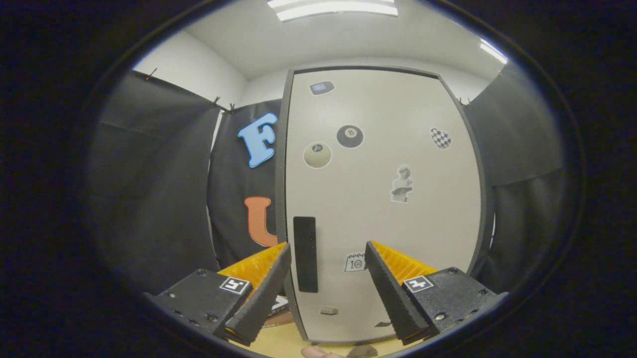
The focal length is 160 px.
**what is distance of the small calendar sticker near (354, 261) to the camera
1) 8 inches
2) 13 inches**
1

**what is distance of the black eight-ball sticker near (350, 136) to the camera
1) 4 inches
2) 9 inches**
2

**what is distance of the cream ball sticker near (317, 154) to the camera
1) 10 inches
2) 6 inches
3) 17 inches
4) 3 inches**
1

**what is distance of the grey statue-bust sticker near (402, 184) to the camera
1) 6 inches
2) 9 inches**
2

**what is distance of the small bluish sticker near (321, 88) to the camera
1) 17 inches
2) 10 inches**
2

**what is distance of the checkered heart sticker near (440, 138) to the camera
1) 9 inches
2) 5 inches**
1

